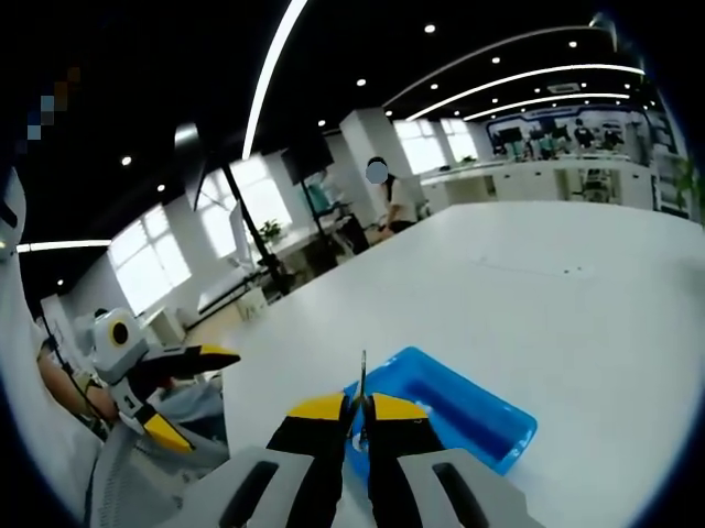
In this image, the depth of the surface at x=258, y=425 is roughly 26.8 centimeters.
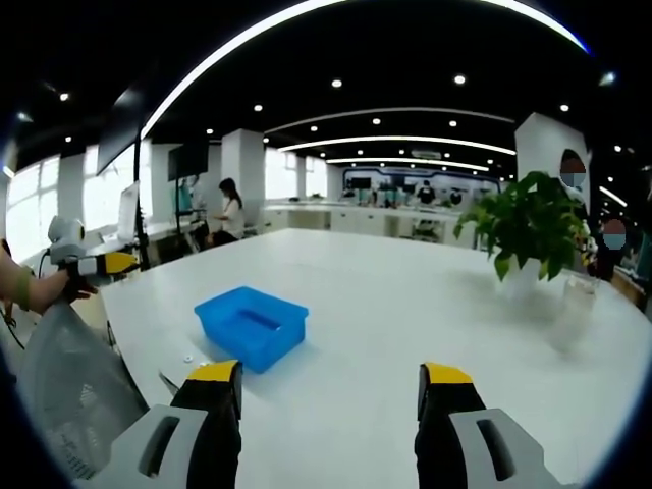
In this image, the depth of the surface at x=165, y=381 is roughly 20.2 centimeters.
